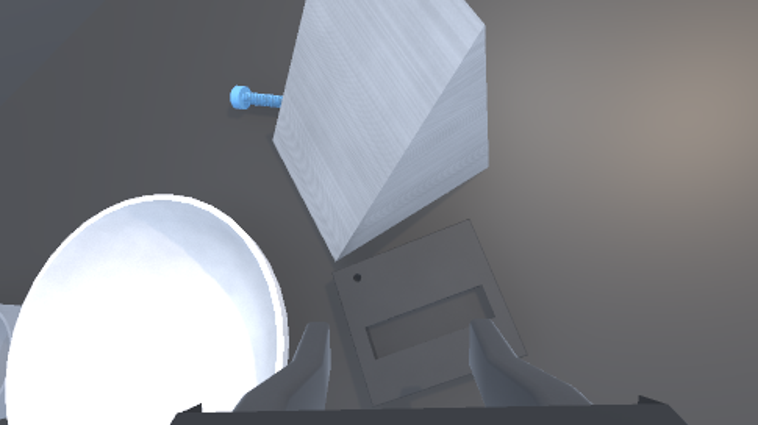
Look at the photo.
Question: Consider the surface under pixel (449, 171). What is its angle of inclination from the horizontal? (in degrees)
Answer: 90 deg.

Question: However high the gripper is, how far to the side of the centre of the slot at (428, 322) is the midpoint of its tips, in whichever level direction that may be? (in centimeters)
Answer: 0.7 centimetres.

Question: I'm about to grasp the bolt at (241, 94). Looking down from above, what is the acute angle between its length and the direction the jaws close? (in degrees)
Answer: 14 deg.

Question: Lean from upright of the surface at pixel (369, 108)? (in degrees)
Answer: 38 deg.

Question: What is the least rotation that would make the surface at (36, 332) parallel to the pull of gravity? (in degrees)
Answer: 15 deg.

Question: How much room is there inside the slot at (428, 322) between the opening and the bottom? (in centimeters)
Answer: 0.7 centimetres.

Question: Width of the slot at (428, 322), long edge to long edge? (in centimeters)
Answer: 1.7 centimetres.

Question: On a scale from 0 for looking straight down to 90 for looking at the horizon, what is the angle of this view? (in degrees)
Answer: 18 deg.

